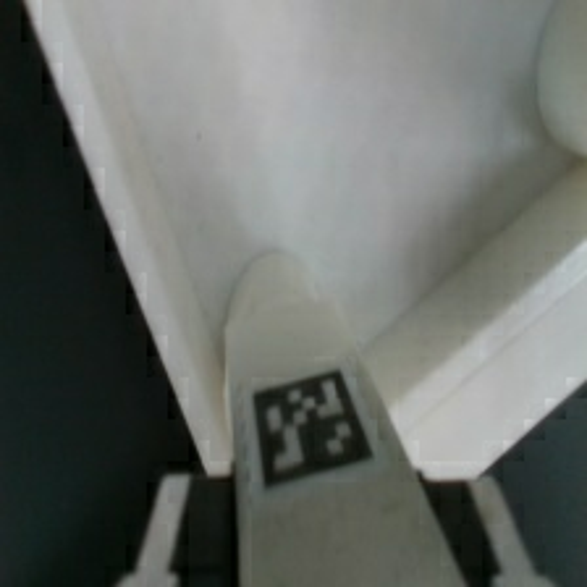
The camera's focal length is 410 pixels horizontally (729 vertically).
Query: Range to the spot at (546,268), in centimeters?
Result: 12.6 centimeters.
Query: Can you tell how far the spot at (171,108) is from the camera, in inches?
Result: 4.9 inches.
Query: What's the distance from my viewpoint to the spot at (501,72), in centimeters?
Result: 13.7 centimeters.
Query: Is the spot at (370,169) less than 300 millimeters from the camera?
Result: Yes.
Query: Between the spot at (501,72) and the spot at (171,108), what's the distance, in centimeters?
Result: 10.7 centimeters.
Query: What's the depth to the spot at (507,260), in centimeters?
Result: 13.8 centimeters.
